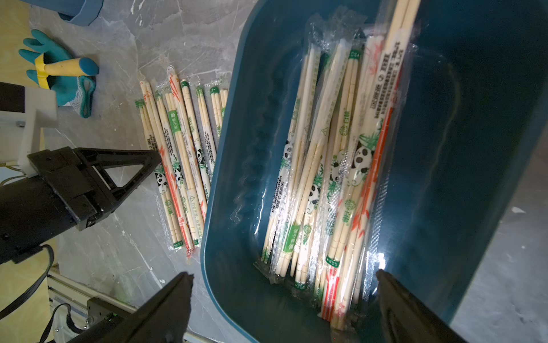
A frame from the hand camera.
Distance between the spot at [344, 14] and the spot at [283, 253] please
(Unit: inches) The straight-line distance between the spot at [344, 14] and the spot at [283, 253] is 7.3 inches.
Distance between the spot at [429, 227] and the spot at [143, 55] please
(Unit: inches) The straight-line distance between the spot at [429, 227] and the spot at [143, 55] is 15.0 inches.
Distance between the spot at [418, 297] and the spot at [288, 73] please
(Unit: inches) The straight-line distance between the spot at [418, 297] and the spot at [288, 73] is 7.3 inches.
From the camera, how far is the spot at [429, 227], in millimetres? The range from the camera to the spot at [429, 227] is 134 millimetres.
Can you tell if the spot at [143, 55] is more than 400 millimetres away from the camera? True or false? false
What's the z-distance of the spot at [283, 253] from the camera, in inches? The spot at [283, 253] is at a depth of 7.2 inches.
